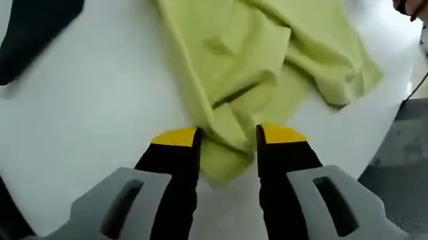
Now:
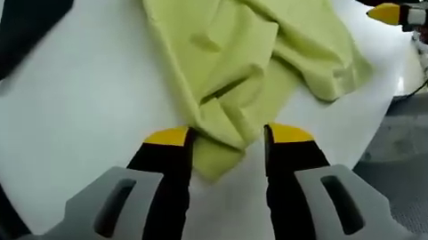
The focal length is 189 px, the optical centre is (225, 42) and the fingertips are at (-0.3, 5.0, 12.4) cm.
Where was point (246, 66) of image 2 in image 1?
[259, 71]
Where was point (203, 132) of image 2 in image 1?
[214, 136]
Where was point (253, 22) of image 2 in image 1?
[265, 27]
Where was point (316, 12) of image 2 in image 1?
[327, 16]
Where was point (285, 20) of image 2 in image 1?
[297, 24]
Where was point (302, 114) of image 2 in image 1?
[312, 119]
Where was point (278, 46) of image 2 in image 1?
[291, 51]
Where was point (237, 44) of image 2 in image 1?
[249, 48]
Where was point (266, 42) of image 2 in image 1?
[279, 47]
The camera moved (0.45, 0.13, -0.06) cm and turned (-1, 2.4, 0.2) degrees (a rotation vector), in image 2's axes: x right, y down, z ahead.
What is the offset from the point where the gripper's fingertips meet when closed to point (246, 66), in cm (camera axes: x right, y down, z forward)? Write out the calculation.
Match in image 1: (259, 71)
Lens distortion: small
Without the rotation = (259, 71) rotated by (1, -2.4, -0.2) degrees = (251, 67)
Shift in x = 251 − 246 = 5 px, too small to triangulate
Estimated depth ≈ 14.6 cm
Right of the camera = (x − centre x) × depth / focal length = (246 − 225) × 14.6 / 189 = 1.6 cm
Down from the camera = (y − centre y) × depth / focal length = (66 − 42) × 14.6 / 189 = 1.9 cm
Offset = (right, down, depth) − fingertips = (1.6, 1.9, 14.6) − (-0.3, 5.0, 12.4) = (1.9, -3.1, 2.2) cm
Would closing now pinch that exact spot? no
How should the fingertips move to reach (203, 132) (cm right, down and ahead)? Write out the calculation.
Match in image 1: (214, 136)
Lens distortion: too large to triangulate
Estimated depth ≈ 12.2 cm
Right of the camera ≈ -1.6 cm
Down from the camera ≈ 6.3 cm
Offset = (right, down, depth) − fingertips = (-1.6, 6.3, 12.2) − (-0.3, 5.0, 12.4) = (-1.3, 1.3, -0.2) cm
Would closing now pinch that exact spot? maybe
